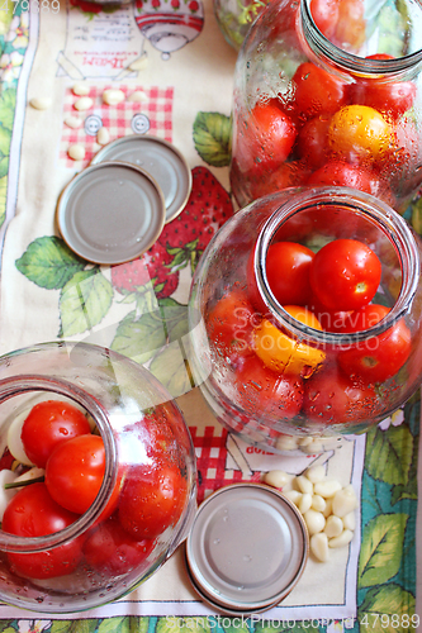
Determine whether the silver metal lid at x=246, y=548 is narrower than 0.06 meters. True or false? Answer: False.
Is the yellow tomato at x=288, y=346 nearer to the camera than the silver metal lid at x=246, y=548, or the other way round? Answer: The yellow tomato.
I'm curious how wide the yellow tomato at x=288, y=346 is. Answer in m. Answer: 0.043 meters.
Would a ruler show the red tomato at x=79, y=474 as wider than 0.081 meters? True or false? Answer: False.
